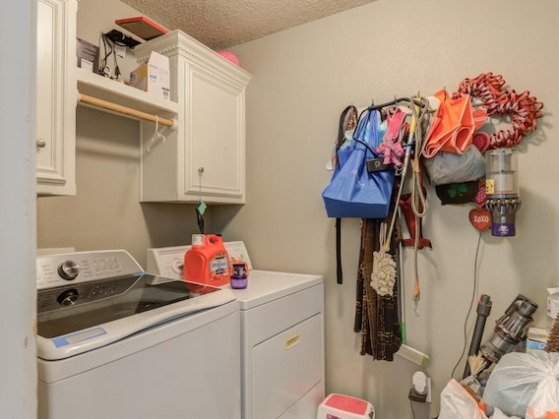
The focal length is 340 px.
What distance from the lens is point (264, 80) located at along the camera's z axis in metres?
2.20

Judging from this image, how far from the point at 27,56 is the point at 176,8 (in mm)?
1726

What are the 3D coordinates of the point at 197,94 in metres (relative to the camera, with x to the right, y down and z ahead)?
(-0.45, -0.62, 1.84)

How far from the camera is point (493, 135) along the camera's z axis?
1522mm

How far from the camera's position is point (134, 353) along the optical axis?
0.85 meters

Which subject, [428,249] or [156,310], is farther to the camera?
[428,249]

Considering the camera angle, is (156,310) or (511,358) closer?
(156,310)

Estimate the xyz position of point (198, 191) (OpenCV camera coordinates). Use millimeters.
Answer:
(-443, -99, 1844)

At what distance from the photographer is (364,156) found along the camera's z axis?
1611 millimetres

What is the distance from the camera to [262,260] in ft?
7.20

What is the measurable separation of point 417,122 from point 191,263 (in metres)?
1.22

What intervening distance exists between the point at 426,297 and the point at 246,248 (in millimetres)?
1103

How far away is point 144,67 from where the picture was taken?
1647 mm

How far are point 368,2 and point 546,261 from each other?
1.54 m

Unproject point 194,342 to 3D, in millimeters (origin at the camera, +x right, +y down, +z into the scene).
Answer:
(-259, 405, 1027)

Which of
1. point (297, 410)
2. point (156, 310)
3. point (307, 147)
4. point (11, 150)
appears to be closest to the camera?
point (11, 150)

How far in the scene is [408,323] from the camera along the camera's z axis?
175 cm

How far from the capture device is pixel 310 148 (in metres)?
2.04

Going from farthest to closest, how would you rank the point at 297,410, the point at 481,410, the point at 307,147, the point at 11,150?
1. the point at 307,147
2. the point at 297,410
3. the point at 481,410
4. the point at 11,150

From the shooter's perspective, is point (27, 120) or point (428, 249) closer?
point (27, 120)

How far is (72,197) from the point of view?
1573 mm

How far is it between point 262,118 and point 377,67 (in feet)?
2.46

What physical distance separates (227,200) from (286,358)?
0.97m
